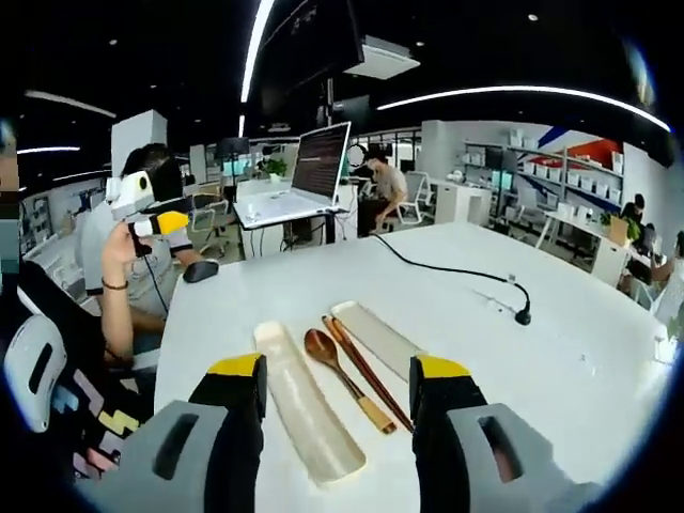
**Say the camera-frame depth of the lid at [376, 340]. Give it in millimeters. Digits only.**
315

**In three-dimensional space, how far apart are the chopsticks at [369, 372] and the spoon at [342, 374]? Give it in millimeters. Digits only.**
35

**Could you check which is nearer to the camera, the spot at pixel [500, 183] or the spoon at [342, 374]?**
spoon at [342, 374]

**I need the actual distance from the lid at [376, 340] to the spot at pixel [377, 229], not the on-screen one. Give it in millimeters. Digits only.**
2089

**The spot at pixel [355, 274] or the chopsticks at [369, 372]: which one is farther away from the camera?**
spot at pixel [355, 274]

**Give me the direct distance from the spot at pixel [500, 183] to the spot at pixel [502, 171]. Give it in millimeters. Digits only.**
205

